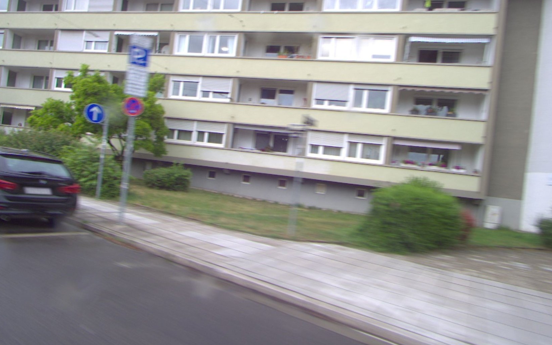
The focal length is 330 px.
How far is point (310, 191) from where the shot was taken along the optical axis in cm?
1988

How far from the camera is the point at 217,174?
69.8ft

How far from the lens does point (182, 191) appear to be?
16870mm

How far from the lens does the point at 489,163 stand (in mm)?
17056

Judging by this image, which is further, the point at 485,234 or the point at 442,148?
the point at 442,148

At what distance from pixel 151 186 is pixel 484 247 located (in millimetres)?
14140

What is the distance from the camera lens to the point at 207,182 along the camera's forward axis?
21.4 metres

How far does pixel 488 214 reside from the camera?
17.3m

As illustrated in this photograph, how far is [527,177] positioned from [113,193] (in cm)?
1947

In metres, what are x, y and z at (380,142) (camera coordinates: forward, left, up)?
(18.48, -5.81, 1.59)

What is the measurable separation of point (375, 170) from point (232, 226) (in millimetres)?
11998

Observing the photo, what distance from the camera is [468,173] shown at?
18.6 metres

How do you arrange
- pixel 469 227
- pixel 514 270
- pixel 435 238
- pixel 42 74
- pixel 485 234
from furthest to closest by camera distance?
1. pixel 42 74
2. pixel 485 234
3. pixel 469 227
4. pixel 435 238
5. pixel 514 270

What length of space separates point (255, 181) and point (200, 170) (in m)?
3.82

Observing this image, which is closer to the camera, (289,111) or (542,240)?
(542,240)

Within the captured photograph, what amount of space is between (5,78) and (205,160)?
1795 centimetres

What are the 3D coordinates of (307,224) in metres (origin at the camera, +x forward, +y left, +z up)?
(10.44, -0.99, -1.59)

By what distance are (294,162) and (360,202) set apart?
438 centimetres

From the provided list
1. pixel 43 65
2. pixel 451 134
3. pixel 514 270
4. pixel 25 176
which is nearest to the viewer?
pixel 25 176

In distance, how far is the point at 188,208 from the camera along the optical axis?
1063cm

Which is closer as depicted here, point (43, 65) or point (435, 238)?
point (435, 238)

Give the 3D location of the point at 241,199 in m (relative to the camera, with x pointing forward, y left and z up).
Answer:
(17.67, 1.86, -1.38)

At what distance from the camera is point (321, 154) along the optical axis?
63.2 ft
